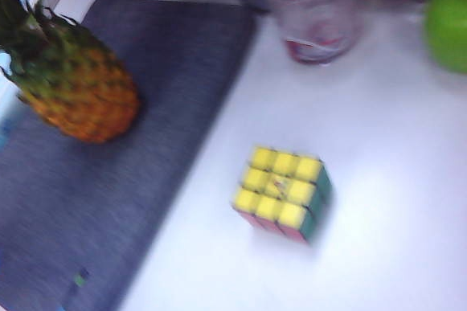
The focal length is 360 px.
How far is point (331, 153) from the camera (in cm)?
33.4
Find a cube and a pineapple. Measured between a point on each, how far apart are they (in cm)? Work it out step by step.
Cube: at (284, 193), depth ≈ 27.8 cm
Pineapple: at (73, 80), depth ≈ 34.5 cm
Difference across the image ≈ 21.3 cm
Depth difference = 34.5 - 27.8 = 6.7 cm
Straight-line distance = sqrt(difference across the image^2 + depth difference^2) = sqrt(21.3^2 + 6.7^2) = 22.3 cm
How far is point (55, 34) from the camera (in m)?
0.331
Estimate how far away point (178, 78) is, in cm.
41.2
